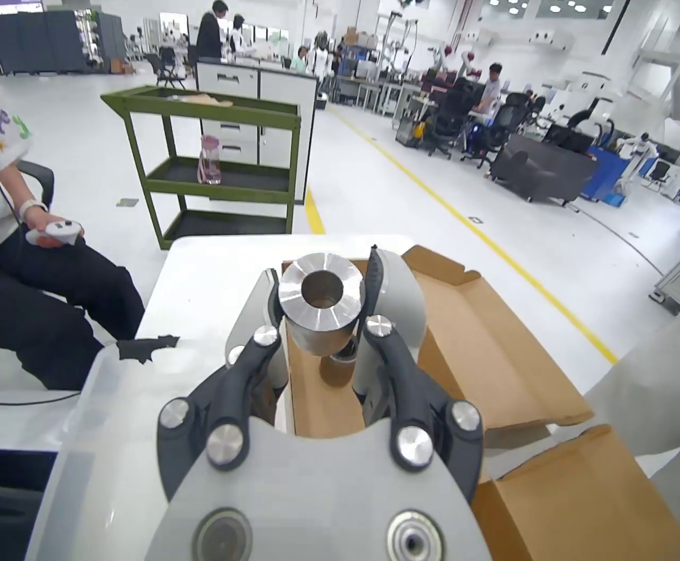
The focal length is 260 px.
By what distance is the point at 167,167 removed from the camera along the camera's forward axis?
4.095 feet

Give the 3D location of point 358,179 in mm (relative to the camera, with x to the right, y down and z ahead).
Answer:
(274, -930, 2591)

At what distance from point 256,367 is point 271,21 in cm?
679.9

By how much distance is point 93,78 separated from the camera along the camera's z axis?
441.4cm

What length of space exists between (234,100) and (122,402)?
4.193 feet

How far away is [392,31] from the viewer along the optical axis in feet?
15.886

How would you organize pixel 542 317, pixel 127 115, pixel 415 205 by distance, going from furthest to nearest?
pixel 415 205
pixel 542 317
pixel 127 115

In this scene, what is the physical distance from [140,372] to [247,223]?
126.6 cm

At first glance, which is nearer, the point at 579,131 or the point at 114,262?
the point at 114,262

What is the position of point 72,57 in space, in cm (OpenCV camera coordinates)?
(-459.3, -380.3, 395.5)

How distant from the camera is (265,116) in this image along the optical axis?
3.016ft

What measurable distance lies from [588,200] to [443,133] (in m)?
2.331

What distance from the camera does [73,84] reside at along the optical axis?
3923 millimetres

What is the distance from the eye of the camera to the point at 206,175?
1.222 metres

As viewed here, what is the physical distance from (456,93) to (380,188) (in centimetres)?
223.2

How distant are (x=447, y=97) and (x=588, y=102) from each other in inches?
64.33

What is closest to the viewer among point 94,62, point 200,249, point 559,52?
point 200,249

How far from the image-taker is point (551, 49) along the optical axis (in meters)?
3.928

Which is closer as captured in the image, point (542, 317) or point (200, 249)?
point (200, 249)

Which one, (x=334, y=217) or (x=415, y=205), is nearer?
(x=334, y=217)

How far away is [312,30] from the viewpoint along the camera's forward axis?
190.27 inches

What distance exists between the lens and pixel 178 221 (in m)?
1.421

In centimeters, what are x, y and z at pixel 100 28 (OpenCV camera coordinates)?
(-410.6, -431.8, 397.1)
